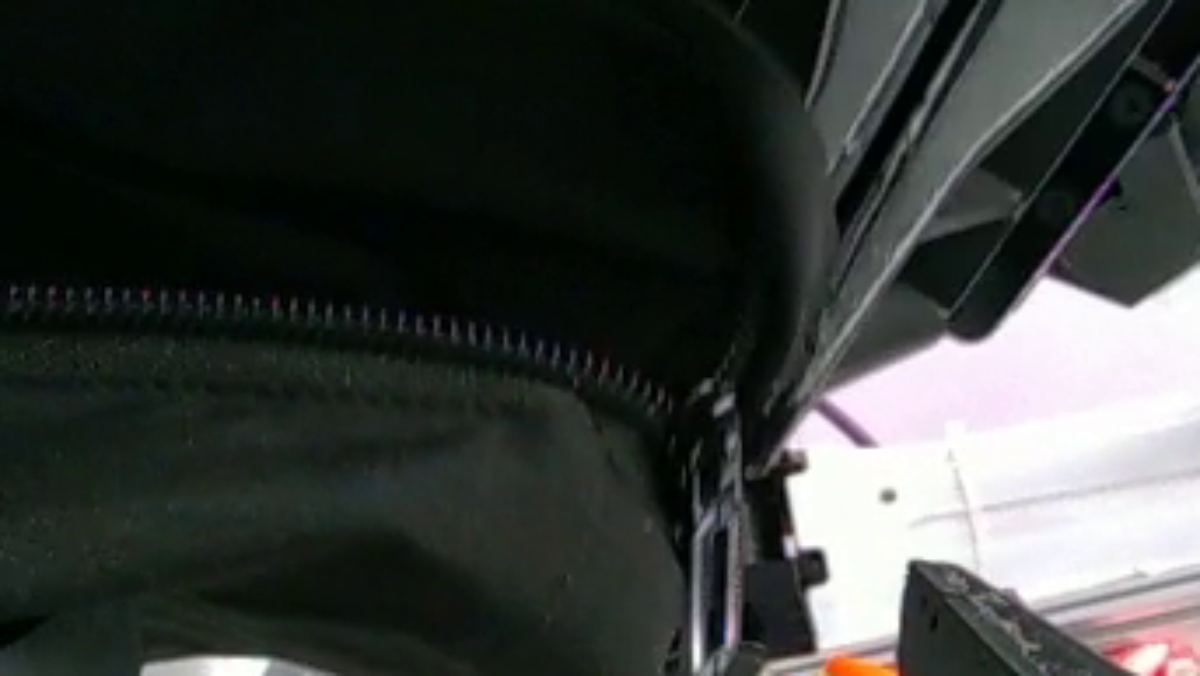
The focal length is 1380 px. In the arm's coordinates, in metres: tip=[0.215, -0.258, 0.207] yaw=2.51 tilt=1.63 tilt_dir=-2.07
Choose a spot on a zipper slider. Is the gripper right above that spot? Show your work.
Zipper slider: at (715, 429)
Spot straight below the gripper: left of the image
Offset right in the image ≈ -0.003 m
Offset up in the image ≈ 0.010 m
Image right, in the arm's axes = (cos(yaw), sin(yaw)) = (cos(2.51), sin(2.51)) = (-0.807, 0.590)
Image up, in the arm's axes = (-sin(yaw), cos(yaw)) = (-0.590, -0.807)
Move = offset right × image right + offset up × image up = -0.003 × (-0.807, 0.590) + 0.010 × (-0.590, -0.807) = (-0.003, -0.010) m
Target = tip + move = (0.215, -0.258) + (-0.003, -0.010) = (0.212, -0.268) m
Distance to move = √((-0.003)² + (-0.010)²) = 0.010 m
Lined up (within 0.02 m)? 0.010 < 0.02, so yes
